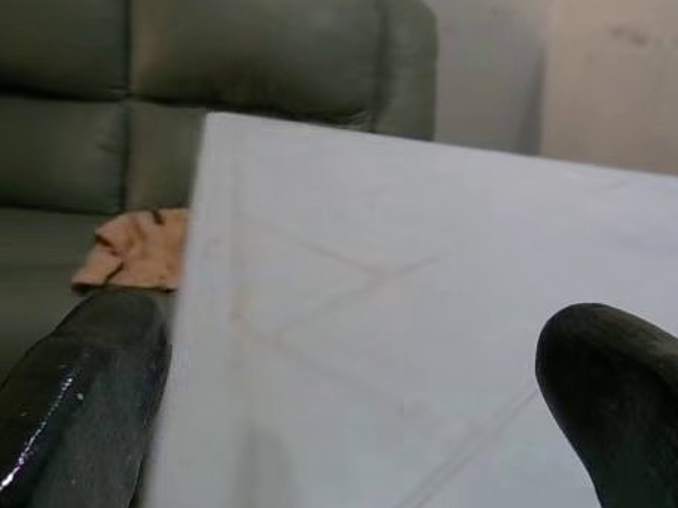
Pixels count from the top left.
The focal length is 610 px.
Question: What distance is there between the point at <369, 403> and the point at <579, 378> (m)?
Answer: approx. 0.16 m

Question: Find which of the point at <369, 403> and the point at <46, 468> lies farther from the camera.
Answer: the point at <369, 403>

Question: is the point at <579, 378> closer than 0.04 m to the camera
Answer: no

